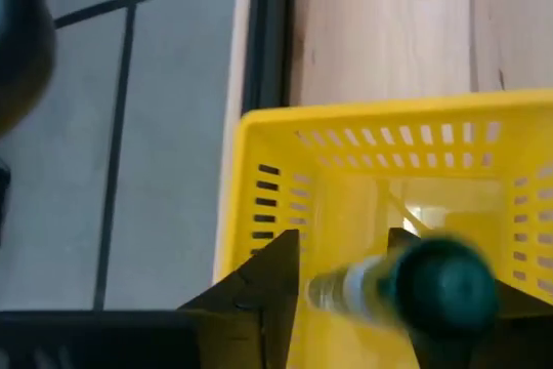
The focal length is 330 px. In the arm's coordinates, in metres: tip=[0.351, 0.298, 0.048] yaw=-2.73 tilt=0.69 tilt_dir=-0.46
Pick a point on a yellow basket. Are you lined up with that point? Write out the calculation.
Yellow basket: pixel (417, 113)
Spot straight below the gripper: (392, 244)
Offset right in the image ≈ 0.025 m
Offset up in the image ≈ 0.042 m
Image right, in the arm's axes = (cos(yaw), sin(yaw)) = (cos(-2.73), sin(-2.73)) = (-0.916, -0.400)
Image up, in the arm's axes = (-sin(yaw), cos(yaw)) = (0.400, -0.916)
Move = offset right × image right + offset up × image up = 0.025 × (-0.916, -0.400) + 0.042 × (0.400, -0.916) = (-0.006, -0.048) m
New position = tip + move = (0.351, 0.298) + (-0.006, -0.048) = (0.345, 0.250) m
Distance to move = √((-0.006)² + (-0.048)²) = 0.048 m
Lined up (within 0.02 m)? 0.048 ≥ 0.02, so no
